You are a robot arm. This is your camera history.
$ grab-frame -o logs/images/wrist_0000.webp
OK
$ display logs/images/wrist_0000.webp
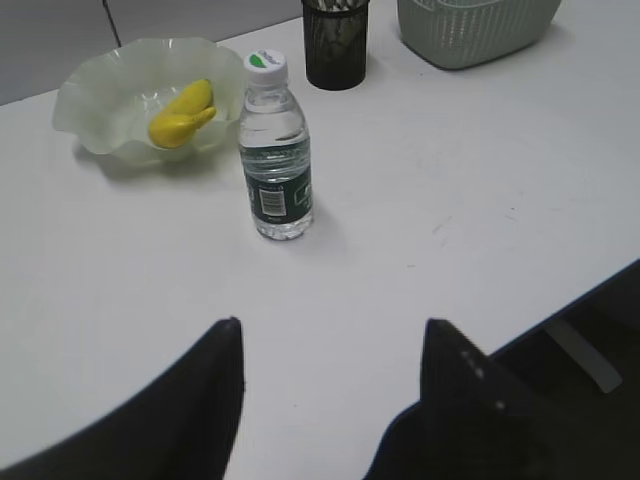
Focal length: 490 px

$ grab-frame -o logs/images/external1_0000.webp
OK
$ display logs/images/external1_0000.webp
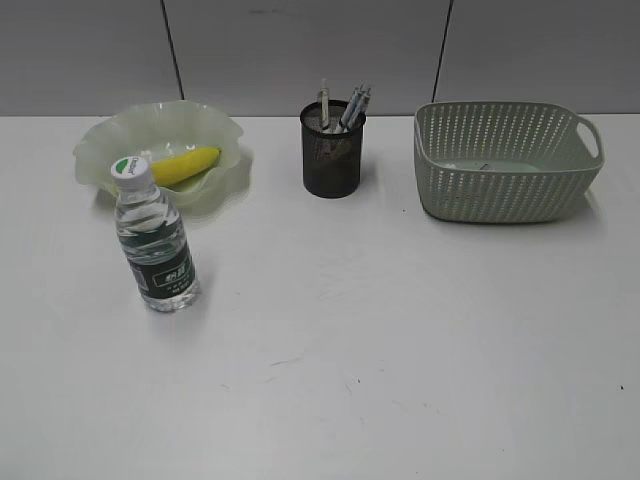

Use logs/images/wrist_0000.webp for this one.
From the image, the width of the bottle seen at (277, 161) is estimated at 5.7 cm.
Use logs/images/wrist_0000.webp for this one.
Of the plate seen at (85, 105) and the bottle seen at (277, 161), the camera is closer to the bottle.
